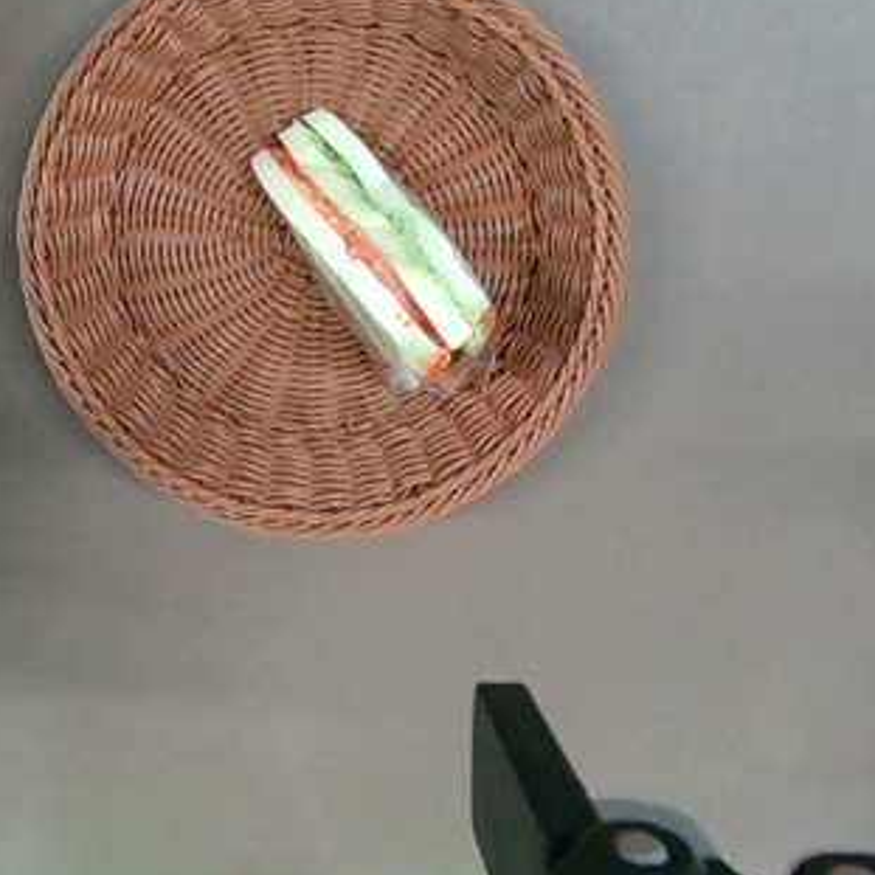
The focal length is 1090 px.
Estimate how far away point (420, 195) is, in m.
0.552
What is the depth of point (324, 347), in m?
0.580
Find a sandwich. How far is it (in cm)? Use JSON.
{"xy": [372, 251], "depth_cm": 47.9}
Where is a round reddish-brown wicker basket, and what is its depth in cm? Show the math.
Position in the image: (125, 268)
Edges: (18, 236), (626, 236)
Size in the image = 626 - 18 = 608 px
Actual size ≈ 29.1 cm
Depth = focal length × actual size / size in the image = 1090 × 29.1 / 608 = 52.2 cm
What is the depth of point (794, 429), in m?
0.592
